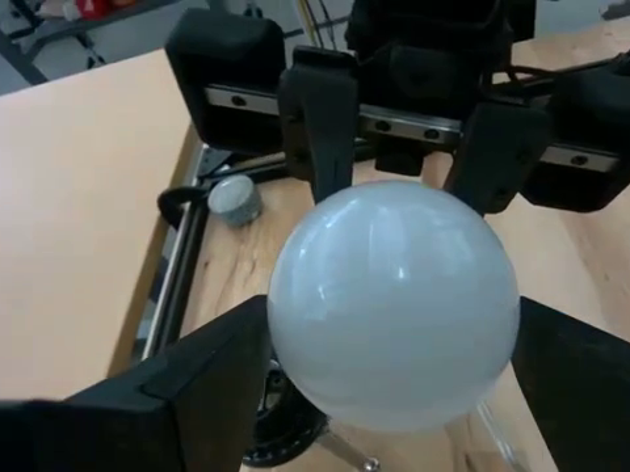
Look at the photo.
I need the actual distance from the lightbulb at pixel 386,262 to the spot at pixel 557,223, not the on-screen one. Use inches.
15.6 inches

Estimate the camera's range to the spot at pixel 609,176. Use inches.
6.7 inches

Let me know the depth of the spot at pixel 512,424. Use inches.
12.7 inches

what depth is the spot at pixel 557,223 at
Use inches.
16.1 inches

